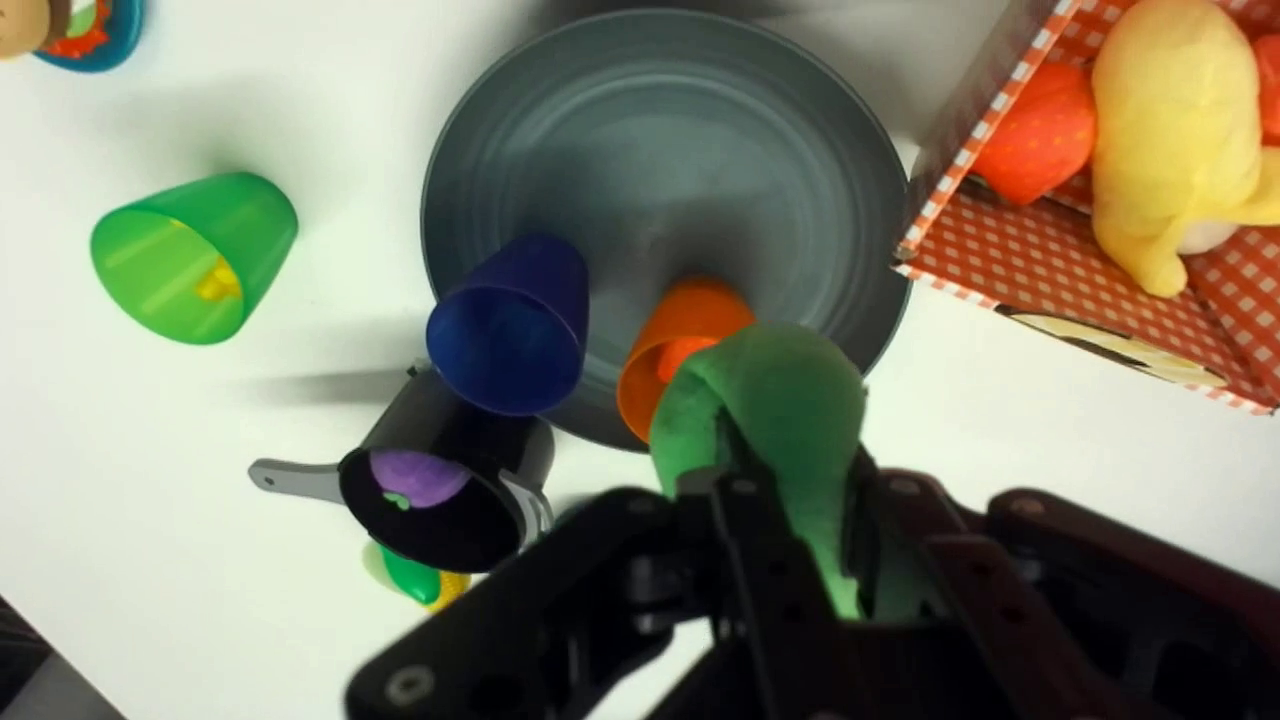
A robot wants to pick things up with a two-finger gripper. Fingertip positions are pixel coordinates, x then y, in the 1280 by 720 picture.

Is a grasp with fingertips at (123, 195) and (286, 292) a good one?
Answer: Yes

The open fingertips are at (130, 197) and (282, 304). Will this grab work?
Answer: Yes

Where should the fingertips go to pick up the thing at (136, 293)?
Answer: [[130, 186], [267, 316]]

